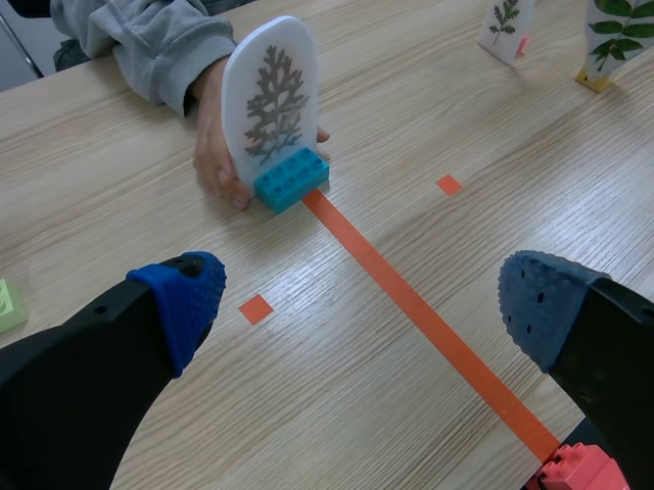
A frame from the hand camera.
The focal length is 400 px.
Suppose a robot must pull the green block at column 12, row 308, not push it, so it ends up further off-centre in the image. Which side of the green block at column 12, row 308 should the gripper hold, left or right?
left

Tapping the tall branching-leaf card at column 507, row 20 on its left side as the camera sees it: will that move the tall branching-leaf card at column 507, row 20 away from the teal block at column 287, row 183?
yes

Which direction should the teal block at column 287, row 183 be nudged, left or right, to bring it sideways toward the tall branching-leaf card at column 507, row 20 in the picture?
right

Once the picture is rotated 180 degrees, which would have the smaller top-origin y pixel value, the tall branching-leaf card at column 507, row 20 or the green block at column 12, row 308?
the green block

